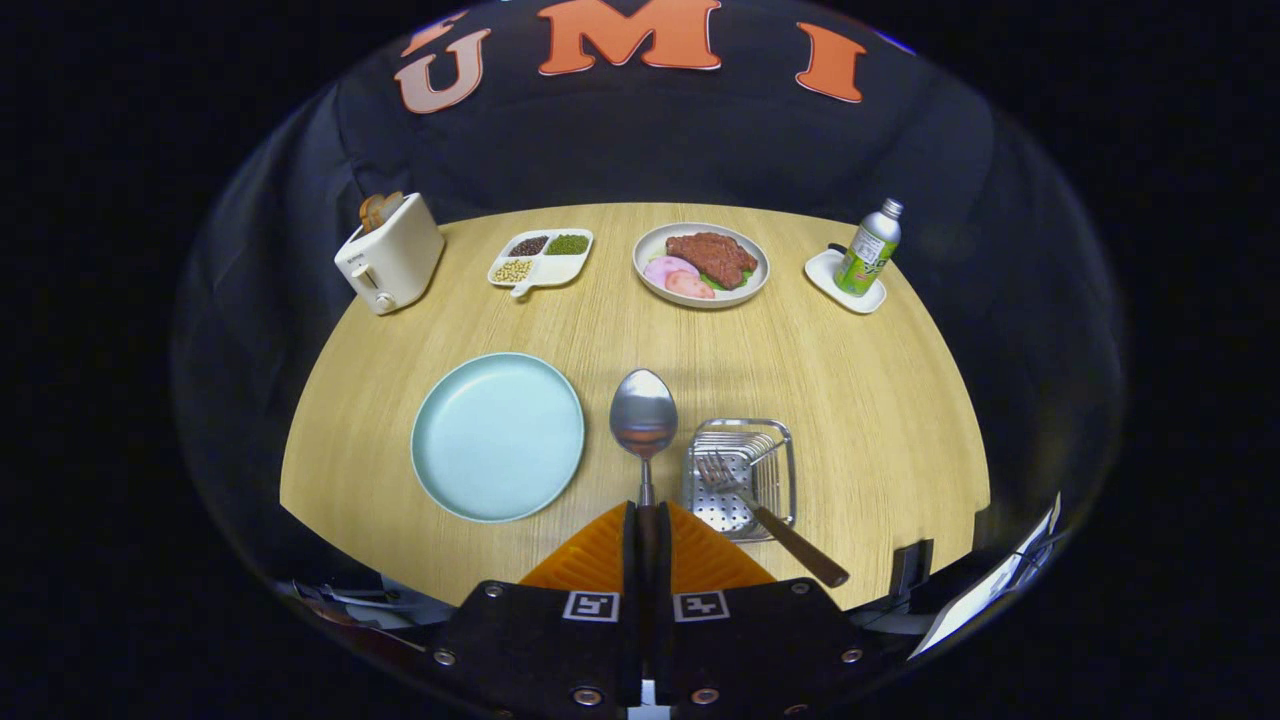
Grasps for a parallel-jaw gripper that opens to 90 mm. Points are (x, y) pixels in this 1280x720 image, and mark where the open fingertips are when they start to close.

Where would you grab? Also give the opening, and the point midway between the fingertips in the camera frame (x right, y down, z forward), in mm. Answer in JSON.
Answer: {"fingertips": [[535, 425], [603, 417]], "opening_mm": 71, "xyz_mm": [-80, 56, 321]}

